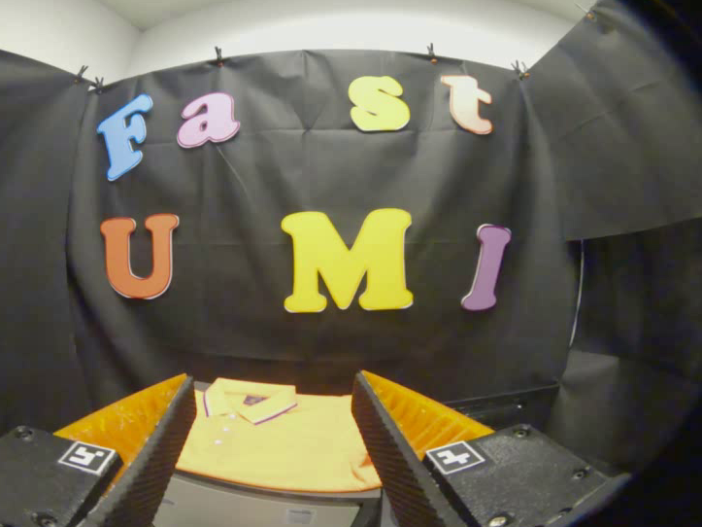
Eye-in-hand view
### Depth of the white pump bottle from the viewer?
white pump bottle not visible

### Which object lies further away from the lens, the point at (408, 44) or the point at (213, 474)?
the point at (408, 44)

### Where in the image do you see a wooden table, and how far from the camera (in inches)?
wooden table not found

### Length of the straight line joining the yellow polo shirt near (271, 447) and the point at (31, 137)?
about 47.4 inches

